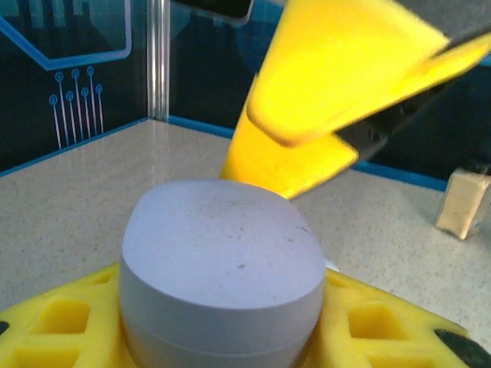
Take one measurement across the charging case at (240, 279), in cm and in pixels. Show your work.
Physical size ≈ 3.4 cm
Endpoints: (120, 279), (323, 279)
Apparent size = 323 − 120 = 203 px
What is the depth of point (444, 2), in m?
0.073
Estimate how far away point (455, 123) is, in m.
0.611
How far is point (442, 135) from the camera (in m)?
0.627
